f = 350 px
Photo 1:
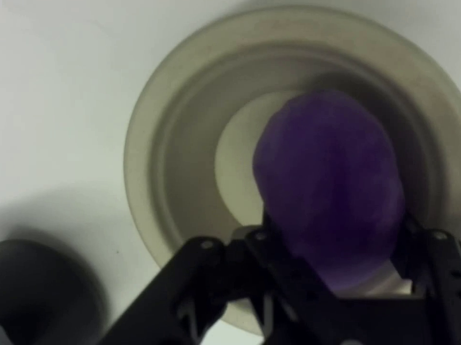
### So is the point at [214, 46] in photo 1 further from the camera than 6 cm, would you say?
yes

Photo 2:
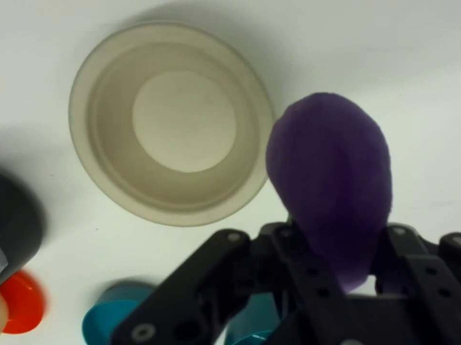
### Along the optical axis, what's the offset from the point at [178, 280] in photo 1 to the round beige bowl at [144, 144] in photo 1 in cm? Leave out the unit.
6.4

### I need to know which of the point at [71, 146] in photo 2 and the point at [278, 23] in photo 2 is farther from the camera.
point at [71, 146] in photo 2

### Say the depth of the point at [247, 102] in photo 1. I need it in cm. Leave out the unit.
17.1

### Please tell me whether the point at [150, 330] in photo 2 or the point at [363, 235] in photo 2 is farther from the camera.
point at [363, 235] in photo 2

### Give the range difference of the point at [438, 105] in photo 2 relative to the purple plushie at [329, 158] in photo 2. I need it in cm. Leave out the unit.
14.1

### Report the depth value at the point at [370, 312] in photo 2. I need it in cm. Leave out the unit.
8.8

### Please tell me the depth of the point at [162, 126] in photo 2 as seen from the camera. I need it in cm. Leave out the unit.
30.5

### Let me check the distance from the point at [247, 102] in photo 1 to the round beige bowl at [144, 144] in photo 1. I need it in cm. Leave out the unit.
5.2

